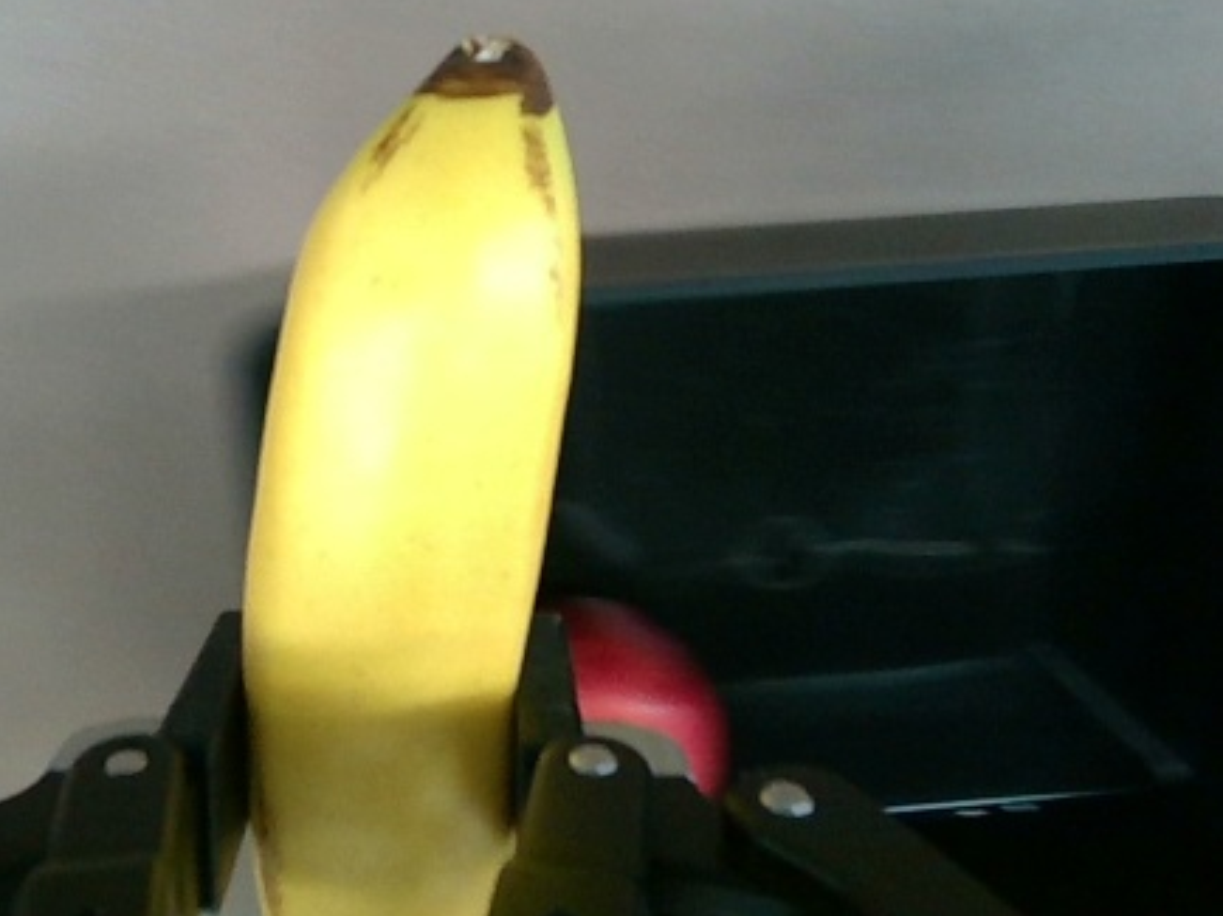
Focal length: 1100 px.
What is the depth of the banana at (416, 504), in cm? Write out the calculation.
True size ~ 3.5 cm
Endpoints: (256, 484), (544, 521)
Apparent size = sqrt((544 - 256)**2 + (521 - 484)**2) = 290 px
Distance from the camera = focal length * true size / apparent size = 1100 * 3.5 / 290 = 13.3 cm
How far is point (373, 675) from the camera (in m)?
0.13
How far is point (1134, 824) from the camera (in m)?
0.38
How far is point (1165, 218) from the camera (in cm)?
34.7
